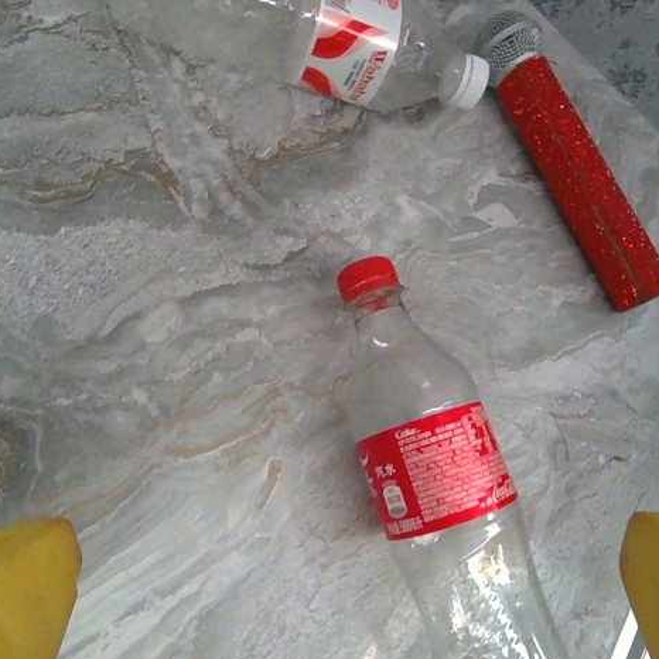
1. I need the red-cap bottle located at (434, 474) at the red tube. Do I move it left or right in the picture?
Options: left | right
right
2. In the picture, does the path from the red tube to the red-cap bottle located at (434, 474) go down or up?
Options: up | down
down
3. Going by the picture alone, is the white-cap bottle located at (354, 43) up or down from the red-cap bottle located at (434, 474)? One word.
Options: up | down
up
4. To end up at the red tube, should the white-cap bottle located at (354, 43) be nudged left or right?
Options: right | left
right
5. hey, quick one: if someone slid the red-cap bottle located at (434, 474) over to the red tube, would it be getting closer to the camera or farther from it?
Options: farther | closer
farther
